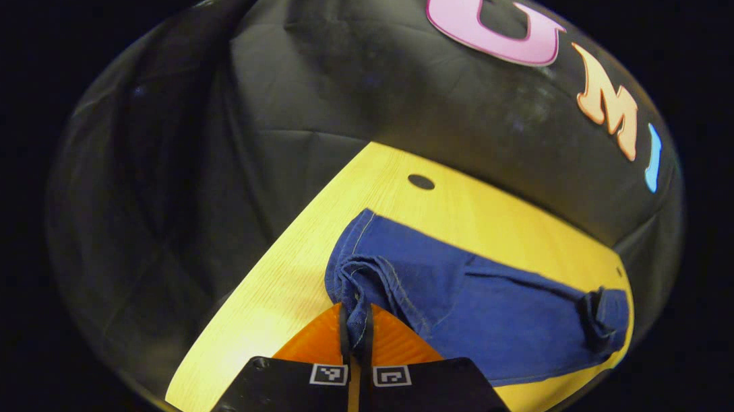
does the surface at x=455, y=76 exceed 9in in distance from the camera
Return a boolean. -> true
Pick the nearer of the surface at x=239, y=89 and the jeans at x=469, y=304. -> the jeans at x=469, y=304
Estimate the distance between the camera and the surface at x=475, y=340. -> 5.8in
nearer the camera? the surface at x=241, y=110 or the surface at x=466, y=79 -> the surface at x=466, y=79
